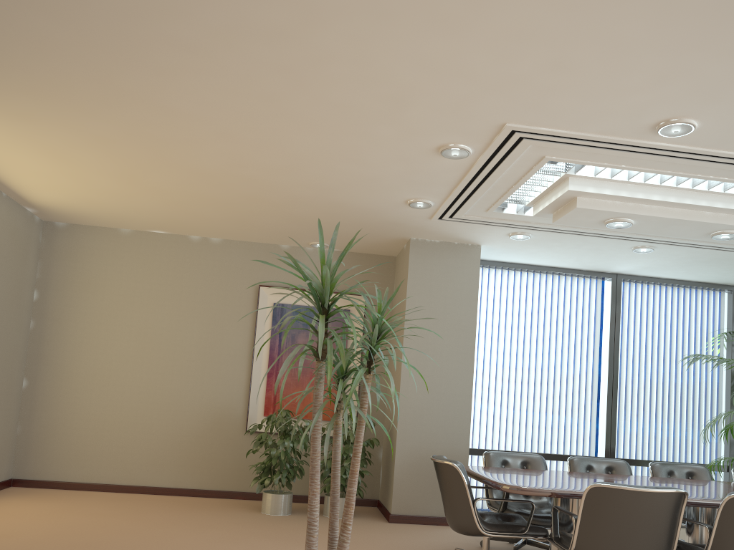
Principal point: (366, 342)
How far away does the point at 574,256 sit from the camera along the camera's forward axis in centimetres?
712

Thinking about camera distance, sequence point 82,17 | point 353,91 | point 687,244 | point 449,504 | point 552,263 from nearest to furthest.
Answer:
point 82,17 → point 353,91 → point 449,504 → point 687,244 → point 552,263

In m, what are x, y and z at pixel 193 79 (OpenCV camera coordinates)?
(-1.02, -1.54, 3.71)

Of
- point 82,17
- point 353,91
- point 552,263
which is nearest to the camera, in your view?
point 82,17

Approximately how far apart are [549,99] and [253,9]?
1718mm

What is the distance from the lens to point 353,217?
626 centimetres

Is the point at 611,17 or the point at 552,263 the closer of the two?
the point at 611,17

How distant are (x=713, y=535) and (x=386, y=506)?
11.7ft

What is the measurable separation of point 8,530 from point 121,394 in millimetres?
2381

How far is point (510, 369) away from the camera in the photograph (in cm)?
771

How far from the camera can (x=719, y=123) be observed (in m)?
3.76

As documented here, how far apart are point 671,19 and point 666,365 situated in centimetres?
588

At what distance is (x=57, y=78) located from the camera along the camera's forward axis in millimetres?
3814

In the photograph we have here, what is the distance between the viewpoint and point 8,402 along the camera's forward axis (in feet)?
22.4

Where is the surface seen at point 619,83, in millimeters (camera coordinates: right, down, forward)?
(1356, -1390, 3393)

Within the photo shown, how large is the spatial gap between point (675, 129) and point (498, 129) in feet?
3.44

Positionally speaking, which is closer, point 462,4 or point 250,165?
point 462,4

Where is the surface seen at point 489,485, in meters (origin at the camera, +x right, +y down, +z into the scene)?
(0.89, 1.04, 4.58)

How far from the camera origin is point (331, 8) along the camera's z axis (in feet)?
9.62

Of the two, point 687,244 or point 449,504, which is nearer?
point 449,504

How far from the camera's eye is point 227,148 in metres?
4.72

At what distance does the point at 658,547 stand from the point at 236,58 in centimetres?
380

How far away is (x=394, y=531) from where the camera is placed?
615cm
